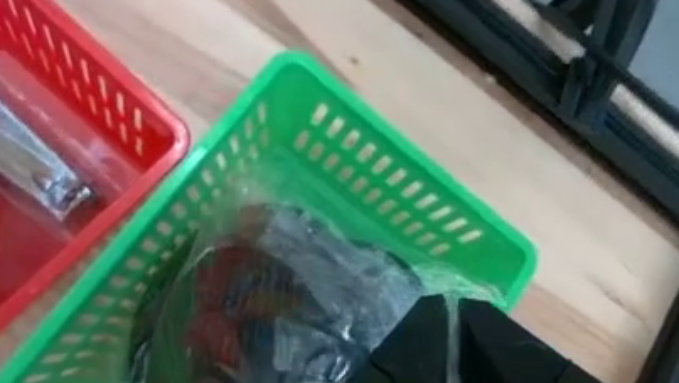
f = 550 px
- I want to know how far the spot at <445, 7> is from the camera. Roughly is fine. Use a full sentence.
- The picture puts the spot at <445, 7> at a depth of 239 mm.
- How far back from the lens is the spot at <344, 179>? Roughly is fine. Use a full sentence.
- The distance between the lens and the spot at <344, 179> is 220 mm.
- camera to the dark round disc at <248, 321> distance pls
Roughly is fine. Use a full sentence.
- The dark round disc at <248, 321> sits 169 mm from the camera.
- What's the distance to the spot at <615, 127> from the camera position? Roughly is fine. Use a full sentence.
- Measured from the camera, the spot at <615, 127> is 243 mm away.
- Who's closer to the camera, the spot at <423, 319> or the spot at <304, 70>? Use a full sentence.
- Weighing the spot at <423, 319> against the spot at <304, 70> for camera distance, the nearer is the spot at <423, 319>.
- Find the depth of the spot at <590, 314>. Roughly is fine. Use a full sentence.
- The range from the camera to the spot at <590, 314> is 248 mm.
- Find the depth of the spot at <637, 275>. Roughly is fine. Use a full sentence.
- The spot at <637, 275> sits 255 mm from the camera.
